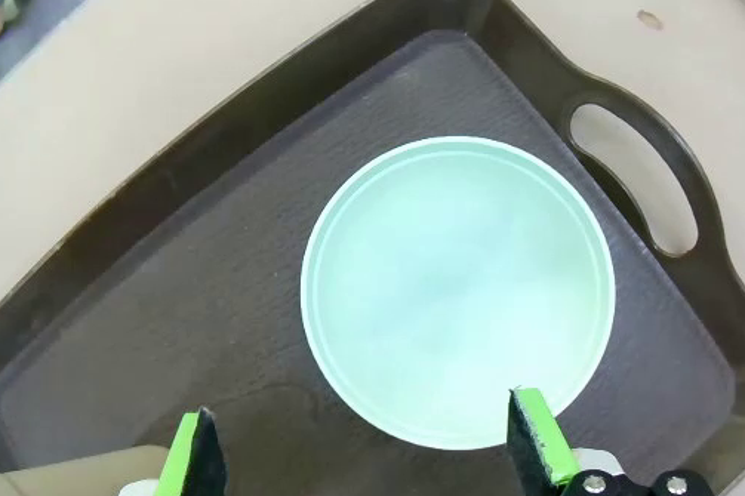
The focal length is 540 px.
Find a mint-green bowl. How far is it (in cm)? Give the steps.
Position in the image: (456, 292)
Opposite edges: (318, 363), (596, 217)
Size in the image = sqrt((596 - 318)^2 + (363 - 217)^2) = 314 px
Actual size ≈ 11.3 cm
Depth = focal length * actual size / size in the image = 540 * 11.3 / 314 = 19.4 cm
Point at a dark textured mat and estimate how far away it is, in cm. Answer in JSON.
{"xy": [169, 316], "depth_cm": 24.7}
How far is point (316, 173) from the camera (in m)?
0.255
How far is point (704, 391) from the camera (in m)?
0.229
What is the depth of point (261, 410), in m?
0.237
